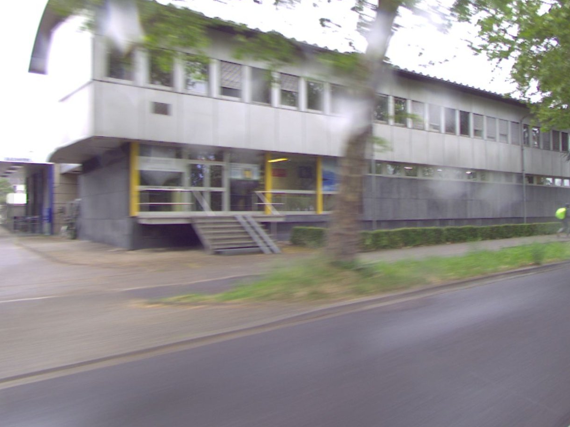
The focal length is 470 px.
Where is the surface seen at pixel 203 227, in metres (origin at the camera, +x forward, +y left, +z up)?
(16.62, 2.91, -0.46)

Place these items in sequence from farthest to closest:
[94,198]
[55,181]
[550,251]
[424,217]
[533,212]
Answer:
[533,212] > [55,181] > [424,217] > [94,198] > [550,251]

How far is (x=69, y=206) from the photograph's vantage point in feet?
98.4

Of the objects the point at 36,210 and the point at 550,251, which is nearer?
the point at 550,251

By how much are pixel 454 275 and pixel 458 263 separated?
1.57m

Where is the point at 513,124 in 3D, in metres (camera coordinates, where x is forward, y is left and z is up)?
(31.74, -15.64, 5.85)

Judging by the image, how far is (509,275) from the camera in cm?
983

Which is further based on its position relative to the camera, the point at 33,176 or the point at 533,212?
the point at 33,176

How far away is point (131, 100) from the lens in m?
16.6

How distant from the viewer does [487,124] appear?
97.9 ft

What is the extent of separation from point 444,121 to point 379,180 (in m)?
6.10

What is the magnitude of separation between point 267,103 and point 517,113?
2064 centimetres

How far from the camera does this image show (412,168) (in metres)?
29.2

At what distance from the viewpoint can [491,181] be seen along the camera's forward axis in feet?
101

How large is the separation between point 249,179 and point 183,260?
7486 mm

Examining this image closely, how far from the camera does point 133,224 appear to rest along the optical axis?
1717 centimetres

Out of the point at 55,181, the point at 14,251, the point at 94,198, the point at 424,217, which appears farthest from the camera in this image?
the point at 55,181

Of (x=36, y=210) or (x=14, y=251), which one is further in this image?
(x=36, y=210)

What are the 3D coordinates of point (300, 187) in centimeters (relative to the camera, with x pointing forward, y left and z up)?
(2550, -85, 137)

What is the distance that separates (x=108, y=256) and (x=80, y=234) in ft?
32.4

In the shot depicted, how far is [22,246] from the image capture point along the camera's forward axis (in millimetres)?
20865

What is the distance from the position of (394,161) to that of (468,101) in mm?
7411

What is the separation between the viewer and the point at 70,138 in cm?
1747
